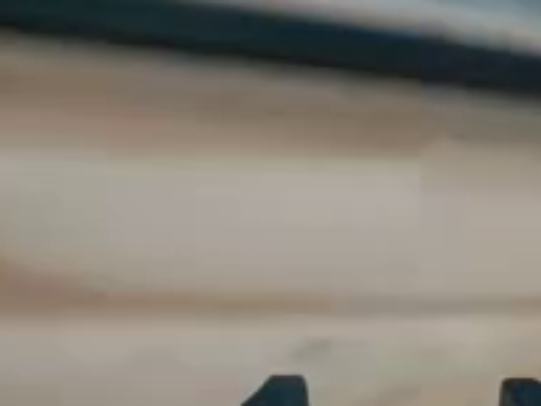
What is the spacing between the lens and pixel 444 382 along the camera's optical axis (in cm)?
35.0

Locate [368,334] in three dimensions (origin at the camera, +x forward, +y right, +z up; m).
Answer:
(0.344, 0.038, -0.051)

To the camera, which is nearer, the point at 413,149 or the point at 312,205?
the point at 312,205

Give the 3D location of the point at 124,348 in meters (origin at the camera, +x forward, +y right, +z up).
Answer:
(0.304, -0.048, -0.049)

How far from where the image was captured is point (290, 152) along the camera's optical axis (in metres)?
0.356

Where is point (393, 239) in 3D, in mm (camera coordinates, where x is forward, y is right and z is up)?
(363, 50, -15)

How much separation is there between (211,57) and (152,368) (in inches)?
4.80

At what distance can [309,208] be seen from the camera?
0.352 m

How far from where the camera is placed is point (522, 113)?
416 millimetres

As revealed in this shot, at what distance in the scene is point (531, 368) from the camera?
14.57 inches

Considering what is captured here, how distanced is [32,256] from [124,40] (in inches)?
3.45

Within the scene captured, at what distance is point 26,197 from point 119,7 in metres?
0.078

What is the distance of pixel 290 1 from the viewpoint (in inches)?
14.56

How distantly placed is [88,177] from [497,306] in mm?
174

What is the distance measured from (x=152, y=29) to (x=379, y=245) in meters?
0.119

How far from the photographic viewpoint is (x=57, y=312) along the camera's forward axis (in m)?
0.300

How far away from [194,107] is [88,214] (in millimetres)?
60

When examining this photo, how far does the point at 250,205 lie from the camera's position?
342 millimetres

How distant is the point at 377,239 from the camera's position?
36.0 cm
